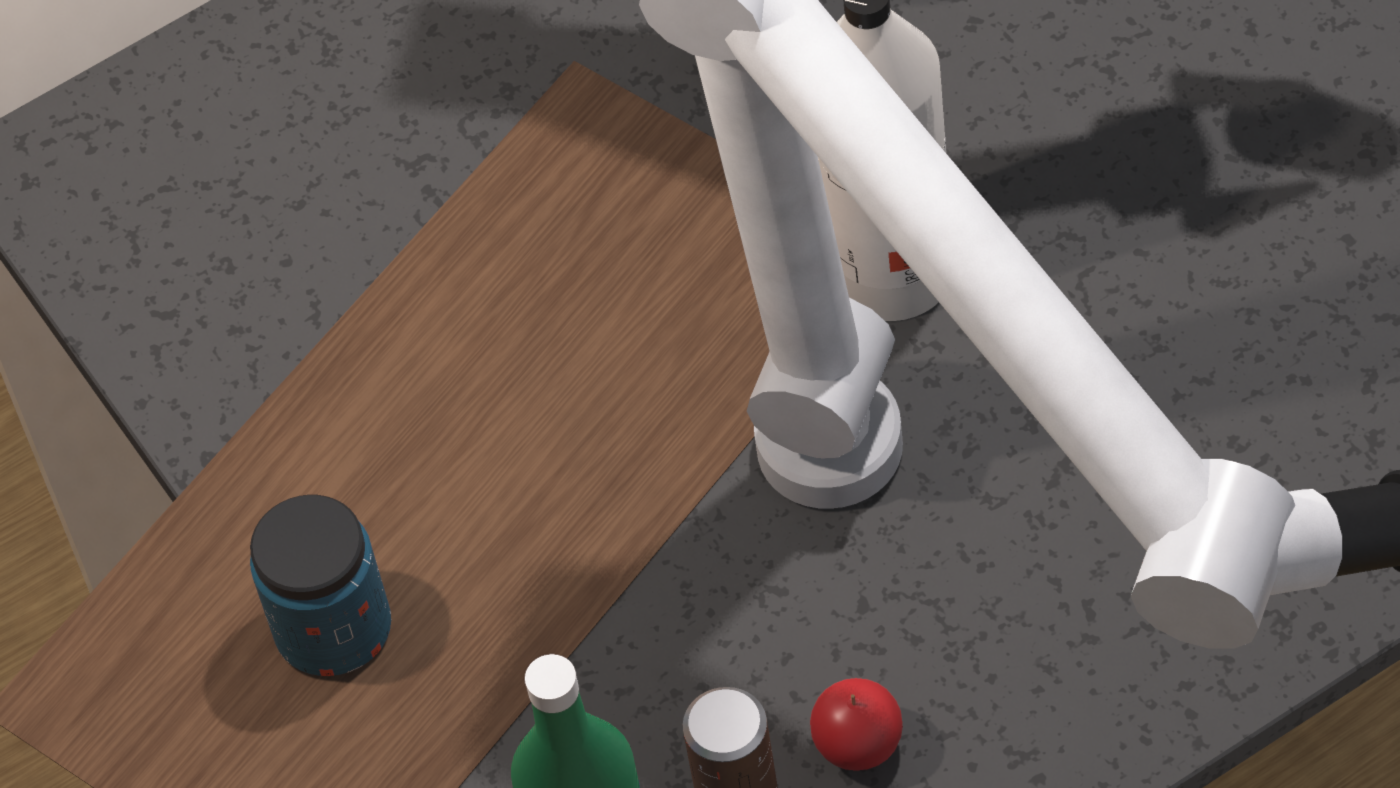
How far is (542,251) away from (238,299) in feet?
0.718

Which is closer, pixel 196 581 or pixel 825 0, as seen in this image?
pixel 196 581

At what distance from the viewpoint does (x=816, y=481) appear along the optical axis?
298.9cm

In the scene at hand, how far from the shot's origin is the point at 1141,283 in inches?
121.83

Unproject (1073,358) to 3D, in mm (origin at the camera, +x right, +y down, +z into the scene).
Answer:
(216, -21, 2565)

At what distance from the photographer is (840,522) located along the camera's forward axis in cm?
301.1

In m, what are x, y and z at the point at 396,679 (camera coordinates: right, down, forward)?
(-0.203, 0.191, 2.974)

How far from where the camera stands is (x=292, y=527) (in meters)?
2.911

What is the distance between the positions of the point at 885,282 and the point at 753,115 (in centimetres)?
39.3

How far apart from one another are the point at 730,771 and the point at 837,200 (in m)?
0.430

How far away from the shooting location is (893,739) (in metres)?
2.877

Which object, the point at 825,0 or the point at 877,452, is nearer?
the point at 877,452

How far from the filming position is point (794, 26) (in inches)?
101.66

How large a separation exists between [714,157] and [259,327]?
0.347 m

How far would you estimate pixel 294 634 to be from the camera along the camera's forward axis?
293.2cm

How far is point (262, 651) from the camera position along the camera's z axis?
117.90 inches

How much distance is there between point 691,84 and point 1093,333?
0.708 m

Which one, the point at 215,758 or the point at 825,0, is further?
the point at 825,0

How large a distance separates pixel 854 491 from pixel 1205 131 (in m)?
0.394

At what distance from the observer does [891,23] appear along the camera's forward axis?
2875 millimetres

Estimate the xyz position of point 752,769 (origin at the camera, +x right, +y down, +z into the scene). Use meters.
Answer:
(0.033, 0.236, 2.791)
